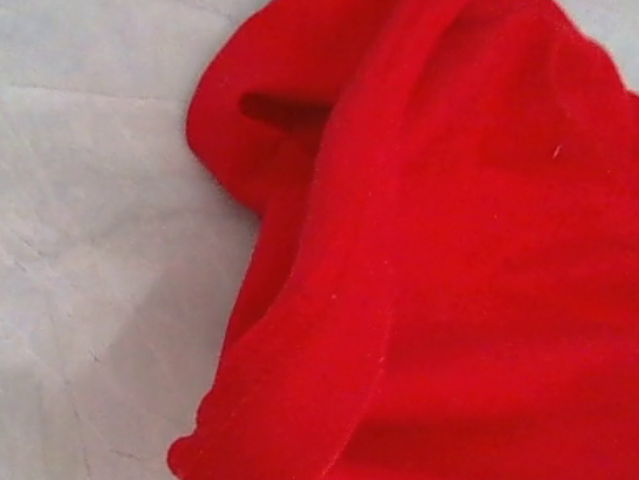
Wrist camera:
- Which of these two is further from the camera: the spot at (x=95, y=313), the spot at (x=512, y=235)?
= spot at (x=512, y=235)
- Compute the norm of the vector from the spot at (x=267, y=115) to the spot at (x=95, y=313). Give it in centimetres. Number only.
= 10.0
- If I'm looking through this camera, how far away is the spot at (x=179, y=272) (centimetres)? Number only.
= 23.3
- Which sits closer to the camera, the spot at (x=91, y=204) or the spot at (x=606, y=55), in this frame?
= spot at (x=91, y=204)
- Say the depth of the spot at (x=267, y=115). Give it in centimetres. Number only.
= 25.3
- How far back from the lens is the spot at (x=275, y=52) (centimetres)? Number only.
= 25.6
- Report the point-to-point distance between the spot at (x=179, y=272) and the spot at (x=91, y=204). Give it in centimetres. Number only.
= 3.9
